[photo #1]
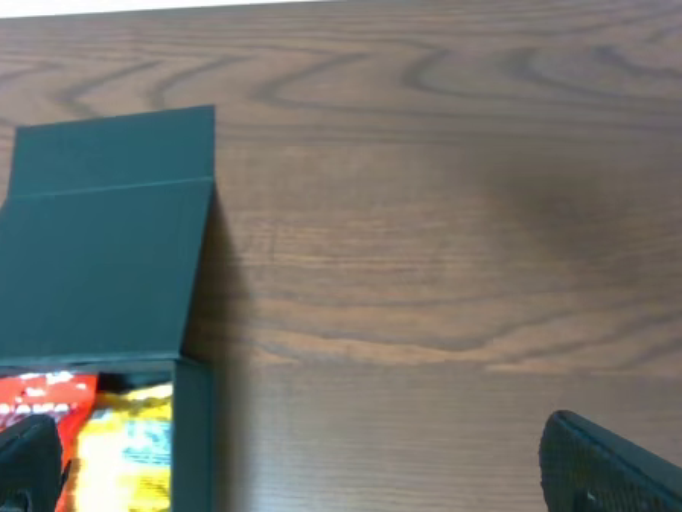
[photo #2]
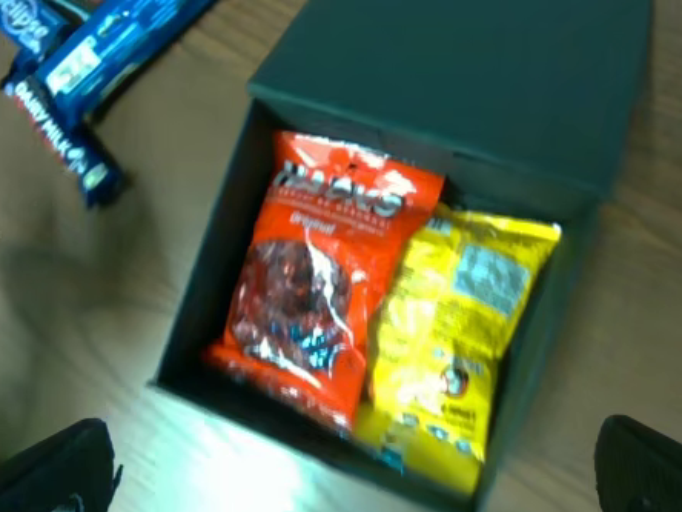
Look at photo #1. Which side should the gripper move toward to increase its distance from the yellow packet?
Right
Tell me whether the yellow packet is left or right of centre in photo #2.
Right
